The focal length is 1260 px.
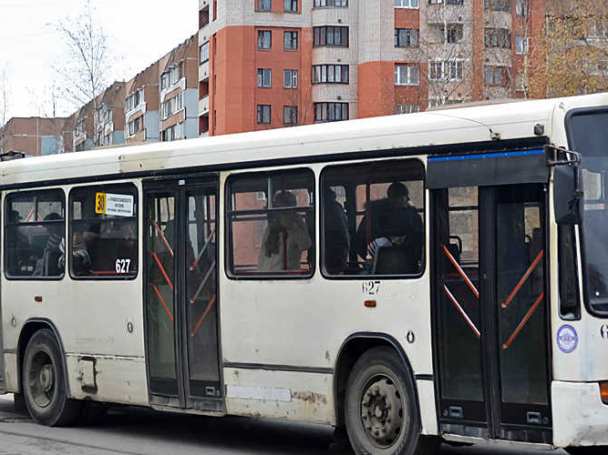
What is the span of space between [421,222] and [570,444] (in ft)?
7.60

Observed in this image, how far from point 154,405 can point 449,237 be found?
461cm

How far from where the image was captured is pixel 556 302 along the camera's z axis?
29.7 feet

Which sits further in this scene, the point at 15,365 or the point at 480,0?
the point at 480,0

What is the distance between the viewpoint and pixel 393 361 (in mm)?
10461

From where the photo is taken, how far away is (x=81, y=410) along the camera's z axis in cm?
1504

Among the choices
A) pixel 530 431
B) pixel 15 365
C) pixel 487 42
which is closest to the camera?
pixel 530 431

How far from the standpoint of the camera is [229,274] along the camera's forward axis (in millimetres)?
12331

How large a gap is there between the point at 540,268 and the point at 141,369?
220 inches

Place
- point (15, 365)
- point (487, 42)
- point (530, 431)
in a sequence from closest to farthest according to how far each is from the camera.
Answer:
point (530, 431) < point (15, 365) < point (487, 42)

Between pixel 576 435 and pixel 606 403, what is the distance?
31 cm

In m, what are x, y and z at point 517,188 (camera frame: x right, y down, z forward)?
(1.62, -0.29, 9.52)

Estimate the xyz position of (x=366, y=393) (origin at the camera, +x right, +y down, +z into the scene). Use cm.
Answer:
(54, 142, 1076)

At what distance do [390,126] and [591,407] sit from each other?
310 centimetres

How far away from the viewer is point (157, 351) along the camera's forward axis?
13.3m

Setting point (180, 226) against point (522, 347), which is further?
point (180, 226)

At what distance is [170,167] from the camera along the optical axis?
522 inches

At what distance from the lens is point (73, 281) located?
1464cm

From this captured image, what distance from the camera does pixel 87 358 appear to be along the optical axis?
14401 millimetres

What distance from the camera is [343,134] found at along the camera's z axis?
437 inches

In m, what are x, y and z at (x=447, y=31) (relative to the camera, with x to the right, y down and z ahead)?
(5.41, -7.44, 47.51)

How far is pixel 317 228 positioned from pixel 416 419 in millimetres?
2055

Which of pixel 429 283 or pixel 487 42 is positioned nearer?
pixel 429 283
